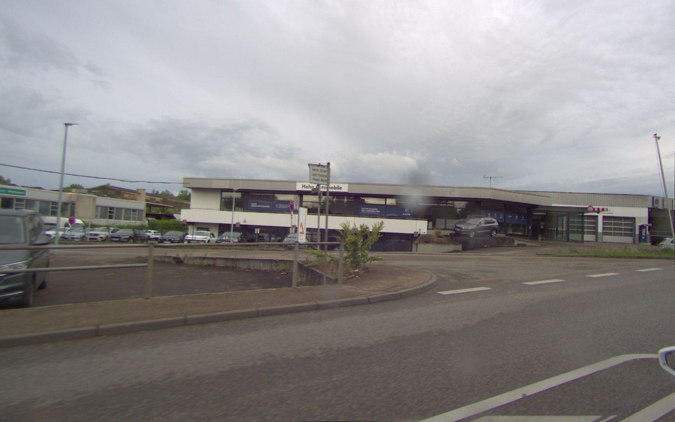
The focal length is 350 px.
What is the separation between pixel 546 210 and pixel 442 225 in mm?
14604

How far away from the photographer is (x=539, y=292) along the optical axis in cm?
713

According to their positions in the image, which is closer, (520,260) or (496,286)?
(496,286)

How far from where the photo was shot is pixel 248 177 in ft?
117

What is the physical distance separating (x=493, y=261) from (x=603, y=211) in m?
38.1

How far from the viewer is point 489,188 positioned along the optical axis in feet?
107

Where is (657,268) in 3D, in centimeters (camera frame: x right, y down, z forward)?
(1008, 169, 1099)

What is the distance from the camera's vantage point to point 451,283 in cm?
805

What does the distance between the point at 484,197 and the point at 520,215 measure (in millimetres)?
5963

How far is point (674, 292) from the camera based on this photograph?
7.43 m

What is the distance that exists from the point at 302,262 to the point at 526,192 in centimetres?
3156

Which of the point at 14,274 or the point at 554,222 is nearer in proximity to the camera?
the point at 14,274

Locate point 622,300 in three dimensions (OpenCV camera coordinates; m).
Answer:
(5.40, 1.59, 6.62)

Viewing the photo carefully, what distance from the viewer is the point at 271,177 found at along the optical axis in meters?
35.4

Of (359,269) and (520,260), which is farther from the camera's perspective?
(520,260)

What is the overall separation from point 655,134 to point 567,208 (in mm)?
15822

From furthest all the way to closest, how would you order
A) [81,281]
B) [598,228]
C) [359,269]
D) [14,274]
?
[598,228]
[81,281]
[359,269]
[14,274]

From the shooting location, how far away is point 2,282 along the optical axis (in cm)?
599

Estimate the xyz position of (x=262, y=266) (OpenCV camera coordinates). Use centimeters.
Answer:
(-284, 185, 1270)

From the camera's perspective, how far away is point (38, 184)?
53.7 m

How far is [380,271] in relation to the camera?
9.05 metres

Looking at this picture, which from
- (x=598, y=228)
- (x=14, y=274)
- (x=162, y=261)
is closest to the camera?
(x=14, y=274)

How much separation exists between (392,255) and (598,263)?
297 inches
